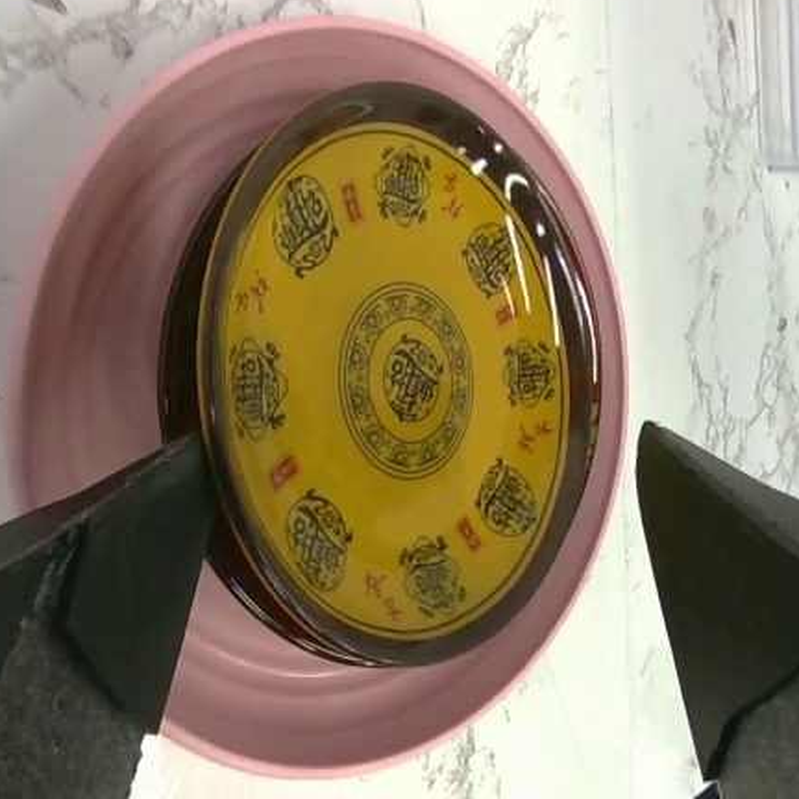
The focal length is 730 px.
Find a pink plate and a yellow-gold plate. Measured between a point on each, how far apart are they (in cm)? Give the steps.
Pink plate: at (263, 707), depth ≈ 17.3 cm
Yellow-gold plate: at (398, 359), depth ≈ 20.4 cm
Difference in the image plane ≈ 8.9 cm
Depth difference = 20.4 − 17.3 = 3.1 cm
Total distance = √(difference in the image plane² + depth difference²) = √(8.9² + 3.1²) = 9.4 cm
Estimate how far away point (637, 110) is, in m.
0.32
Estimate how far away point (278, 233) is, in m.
0.17
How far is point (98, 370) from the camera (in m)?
0.15
